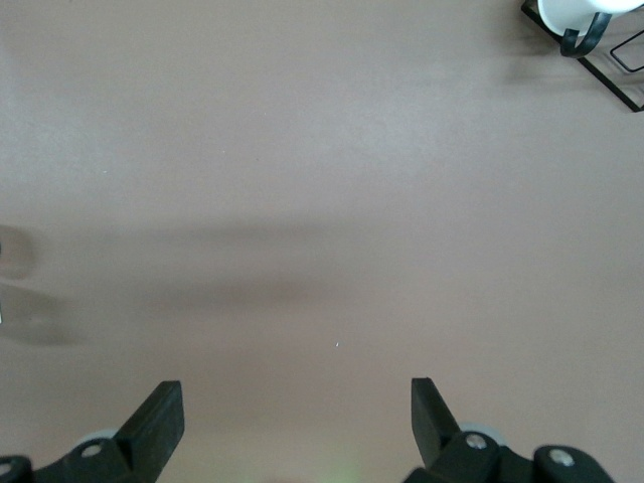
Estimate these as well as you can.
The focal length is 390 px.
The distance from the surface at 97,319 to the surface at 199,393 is 21 cm.
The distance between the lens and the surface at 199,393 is 65 cm.
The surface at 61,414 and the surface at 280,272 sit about 46 cm from each other.
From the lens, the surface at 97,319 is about 63 cm away.
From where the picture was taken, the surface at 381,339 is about 63 cm away.
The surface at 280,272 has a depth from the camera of 61 cm.
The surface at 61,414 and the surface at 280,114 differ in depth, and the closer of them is the surface at 280,114.
